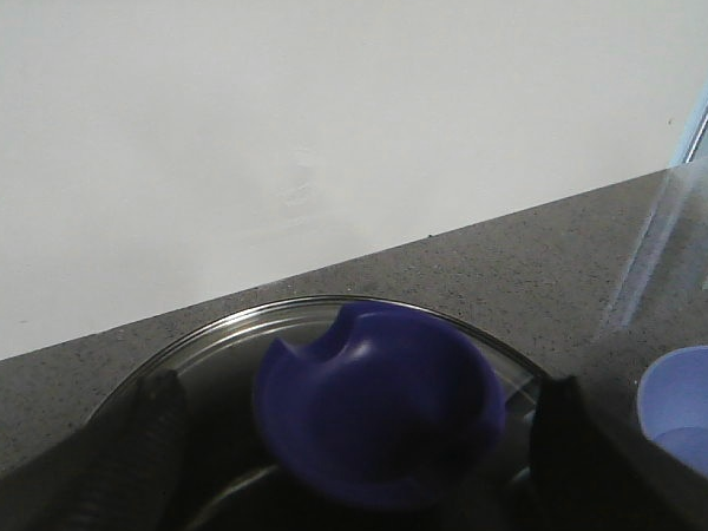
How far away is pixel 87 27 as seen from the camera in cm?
30.5

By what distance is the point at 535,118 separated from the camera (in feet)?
1.71

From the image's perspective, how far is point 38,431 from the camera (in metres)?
0.35

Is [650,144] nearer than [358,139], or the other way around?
[358,139]

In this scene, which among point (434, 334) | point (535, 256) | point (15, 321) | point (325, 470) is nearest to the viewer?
point (325, 470)

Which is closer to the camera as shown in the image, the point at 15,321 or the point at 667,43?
the point at 15,321

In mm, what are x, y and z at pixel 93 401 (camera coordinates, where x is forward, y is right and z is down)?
(364, -159, 83)

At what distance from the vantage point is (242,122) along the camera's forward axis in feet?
1.24

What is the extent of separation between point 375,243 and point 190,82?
21.9 cm

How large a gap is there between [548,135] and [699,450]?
0.30 metres

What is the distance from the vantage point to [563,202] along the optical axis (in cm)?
60.2

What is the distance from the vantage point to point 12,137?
0.32 m

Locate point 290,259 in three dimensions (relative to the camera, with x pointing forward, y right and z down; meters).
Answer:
(0.467, -0.051, -0.005)

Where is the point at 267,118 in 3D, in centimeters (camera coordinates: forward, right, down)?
(38.7, -5.8, -9.8)

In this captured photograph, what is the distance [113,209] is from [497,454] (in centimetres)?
28.9

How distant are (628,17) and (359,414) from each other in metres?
0.51

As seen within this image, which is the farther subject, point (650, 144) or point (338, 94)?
point (650, 144)

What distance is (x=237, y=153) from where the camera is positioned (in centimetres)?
39.1

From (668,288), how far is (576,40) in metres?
0.23

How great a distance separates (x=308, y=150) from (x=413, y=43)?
0.11 m

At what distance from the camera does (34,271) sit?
36.9 centimetres

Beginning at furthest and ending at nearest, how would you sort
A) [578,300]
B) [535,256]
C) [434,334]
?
[535,256]
[578,300]
[434,334]

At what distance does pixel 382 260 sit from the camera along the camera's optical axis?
19.62 inches
